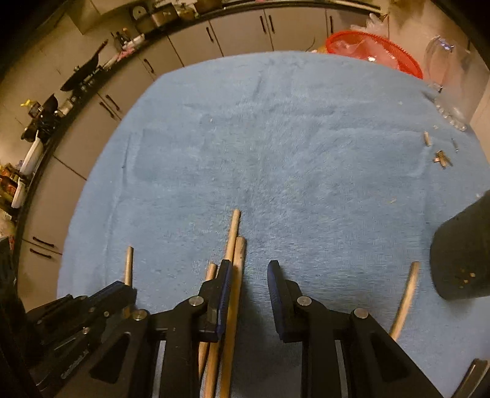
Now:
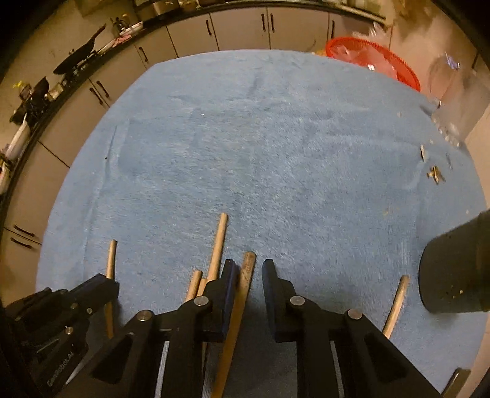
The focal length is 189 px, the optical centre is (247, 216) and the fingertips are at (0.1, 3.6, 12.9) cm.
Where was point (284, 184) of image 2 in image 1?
[291, 179]
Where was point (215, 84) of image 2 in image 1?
[221, 90]
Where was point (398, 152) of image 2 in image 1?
[402, 141]
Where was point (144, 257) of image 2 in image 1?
[162, 254]
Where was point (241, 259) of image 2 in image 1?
[253, 251]
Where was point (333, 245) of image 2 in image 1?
[341, 234]
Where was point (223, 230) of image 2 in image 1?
[236, 226]
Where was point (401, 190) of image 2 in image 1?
[407, 177]
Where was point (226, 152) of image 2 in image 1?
[235, 153]
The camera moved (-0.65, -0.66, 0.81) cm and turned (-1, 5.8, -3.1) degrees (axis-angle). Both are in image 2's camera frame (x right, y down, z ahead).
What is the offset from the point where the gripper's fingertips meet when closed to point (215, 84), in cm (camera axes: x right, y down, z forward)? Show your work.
Same point in image 1: (221, 90)
Lens distortion: too large to triangulate
Depth by eye ≈ 20.9 cm
Right of the camera ≈ -4.5 cm
Down from the camera ≈ -18.0 cm
From the fingertips = (right, down, depth) - fingertips = (-4.5, -18.0, 20.9) - (0.1, 3.6, 12.9) = (-4.6, -21.6, 8.0) cm
Between the fingers? no
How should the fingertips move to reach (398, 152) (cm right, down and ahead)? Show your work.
Same point in image 1: (402, 141)
Lens distortion: too large to triangulate
Depth by eye ≈ 14.5 cm
Right of the camera ≈ 16.1 cm
Down from the camera ≈ -6.8 cm
From the fingertips = (right, down, depth) - fingertips = (16.1, -6.8, 14.5) - (0.1, 3.6, 12.9) = (16.0, -10.4, 1.6) cm
Between the fingers? no
